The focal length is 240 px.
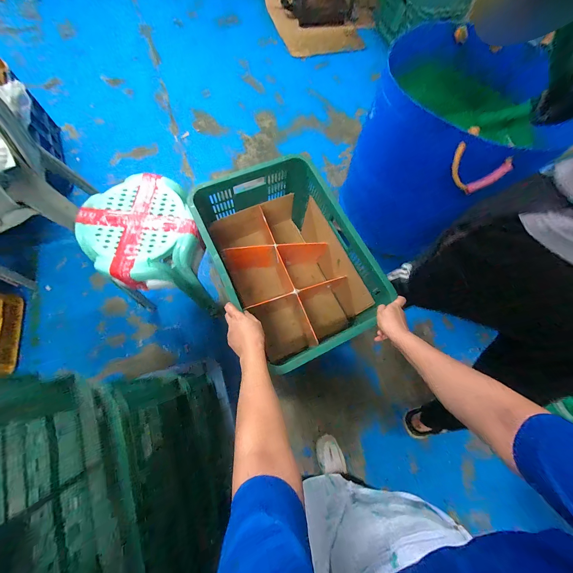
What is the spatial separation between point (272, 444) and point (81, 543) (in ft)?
0.653

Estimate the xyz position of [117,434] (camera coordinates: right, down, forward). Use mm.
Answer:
(-220, 192, 317)

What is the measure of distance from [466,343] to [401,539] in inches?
38.12

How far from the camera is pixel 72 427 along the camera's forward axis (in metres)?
0.265

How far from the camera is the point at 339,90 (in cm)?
161.0

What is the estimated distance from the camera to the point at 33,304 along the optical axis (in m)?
1.089

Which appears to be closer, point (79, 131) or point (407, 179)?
point (407, 179)

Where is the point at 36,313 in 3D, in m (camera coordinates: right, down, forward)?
(-1.116, 0.120, 1.091)

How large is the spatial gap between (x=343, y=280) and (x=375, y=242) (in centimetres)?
45.4

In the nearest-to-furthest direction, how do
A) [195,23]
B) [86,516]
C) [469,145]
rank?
[86,516] → [469,145] → [195,23]

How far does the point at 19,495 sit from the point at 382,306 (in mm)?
578

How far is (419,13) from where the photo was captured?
5.038ft

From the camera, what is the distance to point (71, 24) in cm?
161.5

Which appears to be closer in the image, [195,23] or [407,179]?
[407,179]

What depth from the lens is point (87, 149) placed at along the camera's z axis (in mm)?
1345

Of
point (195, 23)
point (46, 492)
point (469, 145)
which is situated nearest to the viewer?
point (46, 492)

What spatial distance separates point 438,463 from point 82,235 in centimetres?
145.1

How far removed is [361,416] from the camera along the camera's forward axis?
1.057 m

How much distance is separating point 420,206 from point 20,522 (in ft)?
3.436

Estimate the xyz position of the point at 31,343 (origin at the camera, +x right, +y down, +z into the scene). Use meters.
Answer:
(-1.093, 0.244, 1.050)

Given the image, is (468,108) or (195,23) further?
(195,23)

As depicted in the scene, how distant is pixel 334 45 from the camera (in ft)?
5.833

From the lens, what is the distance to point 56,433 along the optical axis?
246mm
